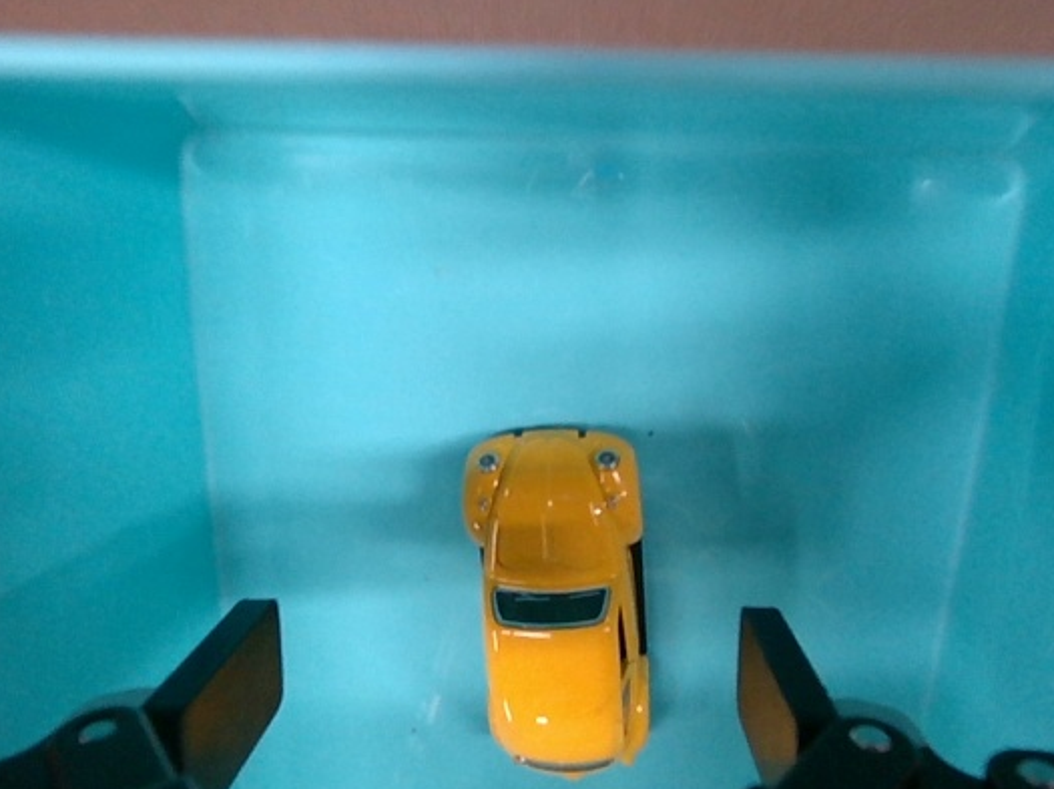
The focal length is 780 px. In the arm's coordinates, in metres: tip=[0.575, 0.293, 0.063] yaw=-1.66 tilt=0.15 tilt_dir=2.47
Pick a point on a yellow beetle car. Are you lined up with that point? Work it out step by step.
Yellow beetle car: pixel (559, 601)
Where the gripper would land: (531, 571)
Gap right in the picture: about 0.008 m
Gap up in the picture: about -0.007 m
Picture right, in the arm's axes = (cos(yaw), sin(yaw)) = (cos(-1.66), sin(-1.66)) = (-0.089, -0.996)
Picture up, in the arm's axes = (-sin(yaw), cos(yaw)) = (0.996, -0.089)
Move = gap right * picture right + gap up * picture up = 0.008 * (-0.089, -0.996) + (-0.007) * (0.996, -0.089) = (-0.008, -0.007) m
New position = tip + move = (0.575, 0.293) + (-0.008, -0.007) = (0.567, 0.286) m
Distance to move = sqrt((-0.008)^2 + (-0.007)^2) = 0.011 m
Lined up (within 0.02 m)? 0.011 < 0.02, so yes
